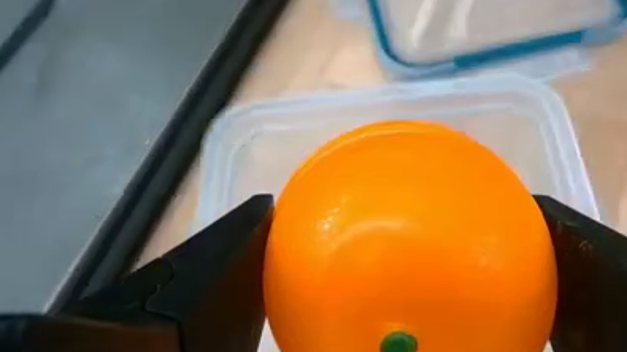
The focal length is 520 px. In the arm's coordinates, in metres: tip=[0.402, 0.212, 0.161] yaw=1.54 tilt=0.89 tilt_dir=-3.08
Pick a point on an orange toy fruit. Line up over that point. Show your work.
Orange toy fruit: at (410, 256)
Where the gripper would land: (404, 220)
Gap right in the image ≈ 0.000 m
Gap up in the image ≈ -0.016 m
Image right, in the arm's axes = (cos(yaw), sin(yaw)) = (cos(1.54), sin(1.54)) = (0.031, 1.000)
Image up, in the arm's axes = (-sin(yaw), cos(yaw)) = (-1.000, 0.031)
Move = gap right × image right + gap up × image up = 0.000 × (0.031, 1.000) + (-0.016) × (-1.000, 0.031) = (0.016, 0.000) m
New position = tip + move = (0.402, 0.212) + (0.016, 0.000) = (0.418, 0.212) m
Length of the move = √(0.016² + 0.000²) = 0.016 m
Already lined up (within 0.02 m)? 0.016 < 0.02, so yes
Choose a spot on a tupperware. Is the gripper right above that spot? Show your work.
Tupperware: at (242, 141)
Where the gripper would land: (404, 220)
Gap right in the image ≈ -0.082 m
Gap up in the image ≈ 0.087 m
Image right, in the arm's axes = (cos(yaw), sin(yaw)) = (cos(1.54), sin(1.54)) = (0.031, 1.000)
Image up, in the arm's axes = (-sin(yaw), cos(yaw)) = (-1.000, 0.031)
Move = gap right × image right + gap up × image up = -0.082 × (0.031, 1.000) + 0.087 × (-1.000, 0.031) = (-0.090, -0.079) m
New position = tip + move = (0.402, 0.212) + (-0.090, -0.079) = (0.312, 0.133) m
Length of the move = √((-0.090)² + (-0.079)²) = 0.120 m
Lined up (within 0.02 m)? 0.120 ≥ 0.02, so no
